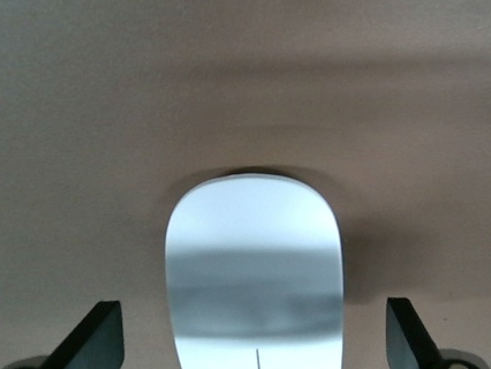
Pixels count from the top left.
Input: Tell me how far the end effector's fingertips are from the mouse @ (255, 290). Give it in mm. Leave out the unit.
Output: 17
